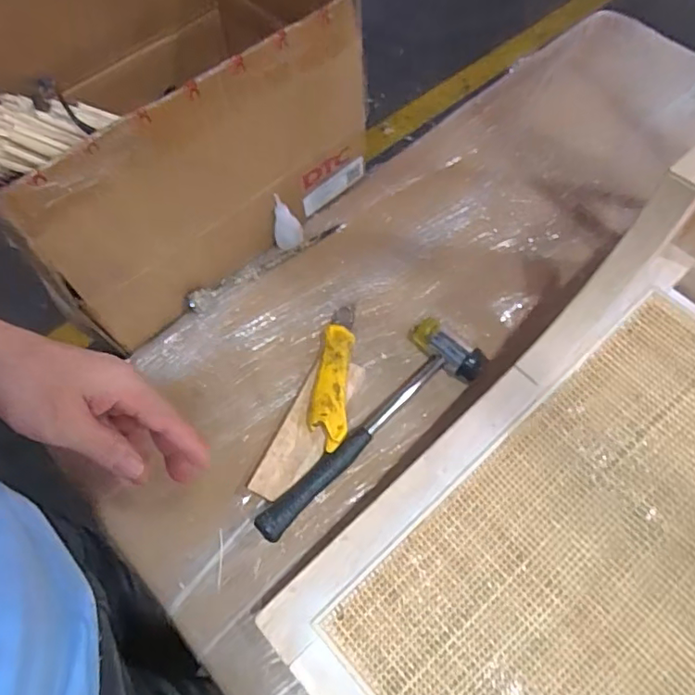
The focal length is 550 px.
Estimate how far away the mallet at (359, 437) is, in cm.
55.3
